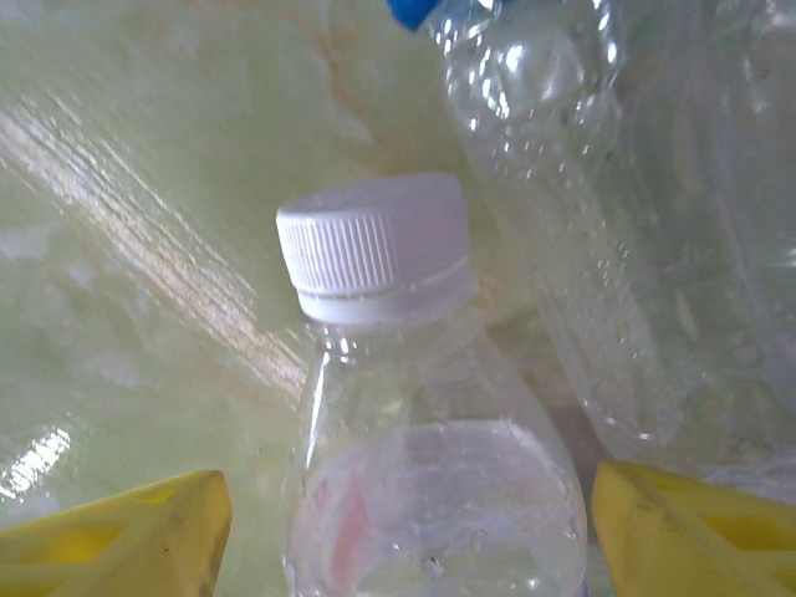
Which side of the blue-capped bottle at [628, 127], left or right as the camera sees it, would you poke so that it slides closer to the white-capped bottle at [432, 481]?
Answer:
right
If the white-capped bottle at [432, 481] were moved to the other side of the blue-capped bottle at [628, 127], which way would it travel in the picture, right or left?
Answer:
right
